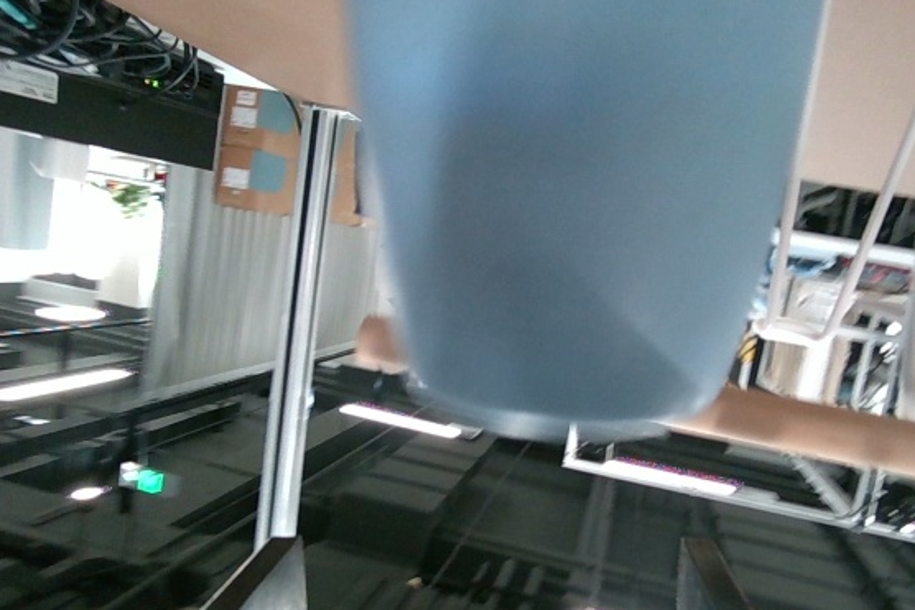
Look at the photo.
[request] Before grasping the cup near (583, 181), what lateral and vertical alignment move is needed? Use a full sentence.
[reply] The in-plane displacement between the gripper axis and the cup near (583, 181) amounts to 1.9 centimeters right and 9.3 centimeters up.
